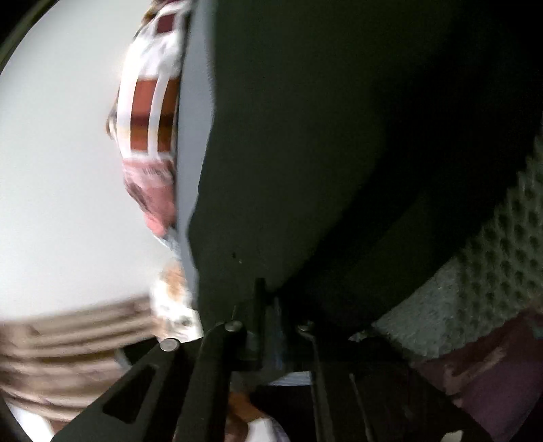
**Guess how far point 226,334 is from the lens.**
7.8 centimetres.

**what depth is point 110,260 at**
75.9 centimetres.

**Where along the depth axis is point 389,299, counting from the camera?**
7.1 centimetres.

